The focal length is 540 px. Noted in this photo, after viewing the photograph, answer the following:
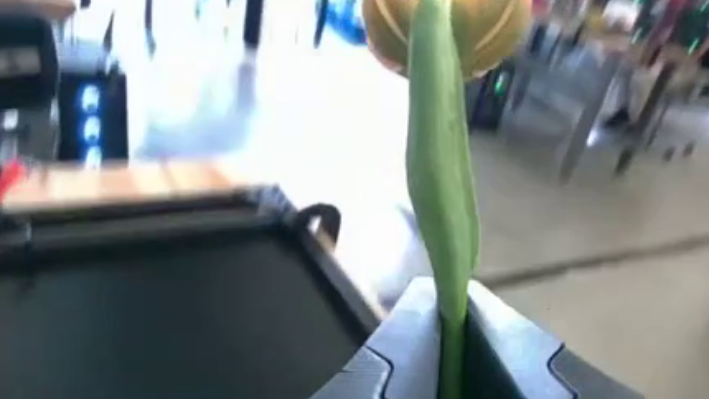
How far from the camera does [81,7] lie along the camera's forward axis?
148.7cm

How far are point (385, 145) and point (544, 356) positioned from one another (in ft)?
9.881

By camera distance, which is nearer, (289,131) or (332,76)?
(289,131)

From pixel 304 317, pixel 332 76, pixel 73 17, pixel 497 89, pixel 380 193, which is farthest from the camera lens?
pixel 332 76

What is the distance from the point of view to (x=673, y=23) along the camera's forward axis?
9.603ft

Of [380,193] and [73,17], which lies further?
[380,193]

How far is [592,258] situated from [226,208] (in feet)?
7.011

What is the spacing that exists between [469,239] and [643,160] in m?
4.058

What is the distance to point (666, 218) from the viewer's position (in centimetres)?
286.9

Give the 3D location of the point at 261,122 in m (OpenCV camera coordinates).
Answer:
(-0.503, -0.420, 3.024)

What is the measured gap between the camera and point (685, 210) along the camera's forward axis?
3006mm

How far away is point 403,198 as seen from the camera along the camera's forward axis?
2.548 m

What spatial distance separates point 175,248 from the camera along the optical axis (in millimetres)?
584

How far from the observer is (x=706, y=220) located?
2.942 meters

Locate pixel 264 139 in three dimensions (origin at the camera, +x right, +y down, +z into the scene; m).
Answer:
(-0.456, -0.310, 2.841)

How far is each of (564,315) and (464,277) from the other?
2.065 m

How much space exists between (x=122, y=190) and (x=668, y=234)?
282.9 centimetres

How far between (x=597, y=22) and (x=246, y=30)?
227.5cm

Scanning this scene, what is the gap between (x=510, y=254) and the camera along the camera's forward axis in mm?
2264

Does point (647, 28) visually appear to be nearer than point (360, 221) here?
No

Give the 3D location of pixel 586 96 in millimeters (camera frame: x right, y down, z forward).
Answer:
(1323, -588, 2952)

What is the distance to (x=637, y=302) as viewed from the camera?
211.1 cm

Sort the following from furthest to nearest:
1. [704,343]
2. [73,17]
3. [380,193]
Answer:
[380,193]
[704,343]
[73,17]
